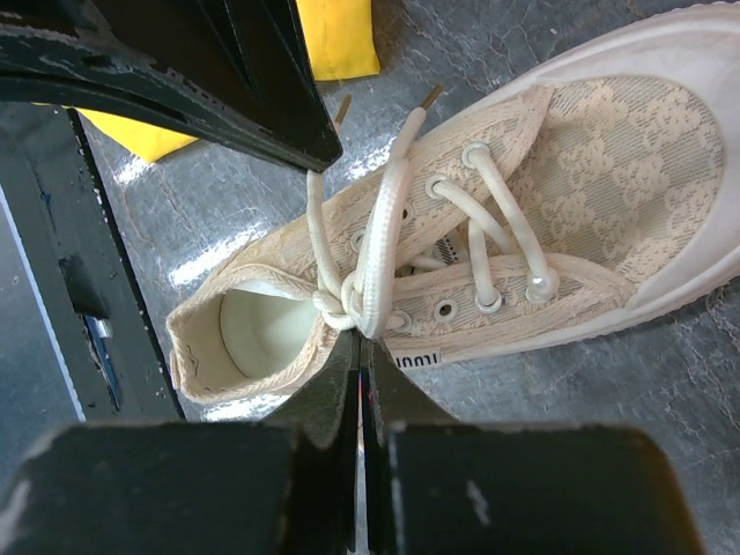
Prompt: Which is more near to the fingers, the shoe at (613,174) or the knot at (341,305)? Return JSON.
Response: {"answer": "knot"}

